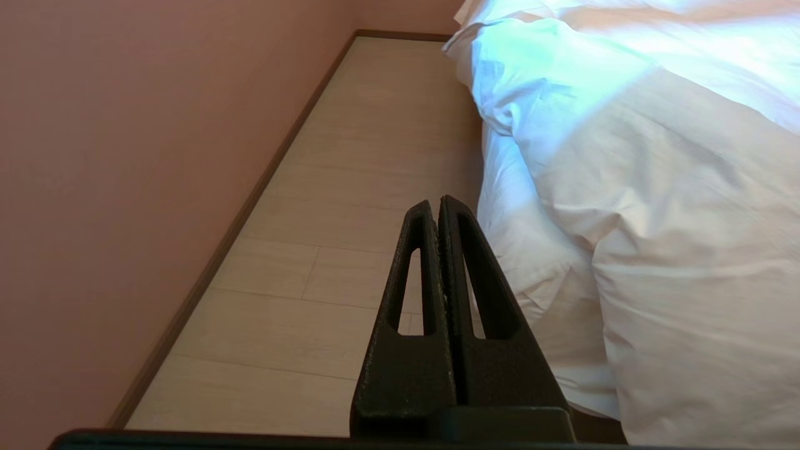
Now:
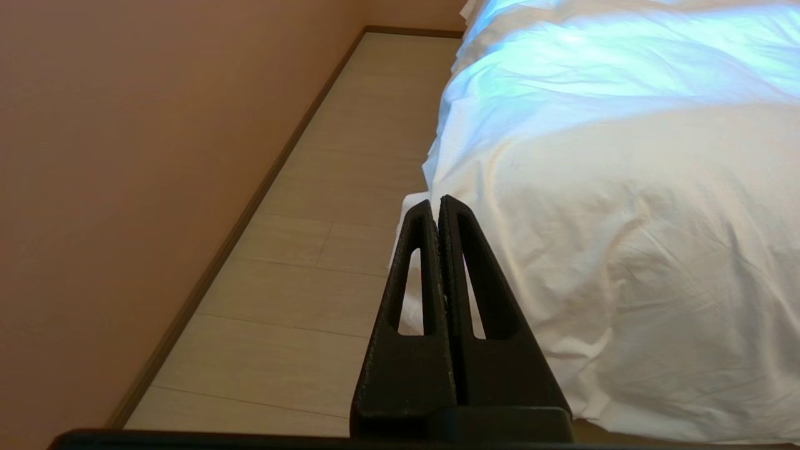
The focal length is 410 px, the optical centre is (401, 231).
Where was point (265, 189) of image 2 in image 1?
[249, 210]
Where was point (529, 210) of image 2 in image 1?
[538, 266]
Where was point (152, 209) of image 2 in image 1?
[115, 247]
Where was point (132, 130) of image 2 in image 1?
[89, 164]
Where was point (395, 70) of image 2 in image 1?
[388, 77]
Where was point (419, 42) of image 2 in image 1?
[412, 47]
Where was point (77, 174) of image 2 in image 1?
[18, 220]
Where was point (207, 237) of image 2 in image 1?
[183, 269]
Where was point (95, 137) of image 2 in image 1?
[41, 176]
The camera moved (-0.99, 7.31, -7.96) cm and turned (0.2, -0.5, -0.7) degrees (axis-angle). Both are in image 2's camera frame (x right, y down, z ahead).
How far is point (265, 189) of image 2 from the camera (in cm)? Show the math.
Match in image 1: (249, 210)
Lens distortion: small
Corrected for the turn = (249, 210) rotated by (-0.2, 0.5, 0.7) degrees = (253, 210)
Parallax in y = 210 - 189 = 21 px
Pixels from centre = 210 - 231 = -21 px
Depth = (focal length · move down - pixels from centre · move ahead) / parallax = (410 · 7.31 - (-21) · (-7.96)) / 21 = (2997.1 - 167.16) / 21 = 2829.94 / 21 = 134.8 cm
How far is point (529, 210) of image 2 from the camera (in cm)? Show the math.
Match in image 1: (538, 266)
Lens distortion: small
Corrected for the turn = (538, 266) rotated by (-0.2, 0.5, 0.7) degrees = (542, 269)
Parallax in y = 269 - 210 = 59 px
Pixels from centre = 269 - 231 = 38 px
Depth = (focal length · move down - pixels from centre · move ahead) / parallax = (410 · 7.31 - 38 · (-7.96)) / 59 = (2997.1 - (-302.48)) / 59 = 3299.58 / 59 = 55.9 cm
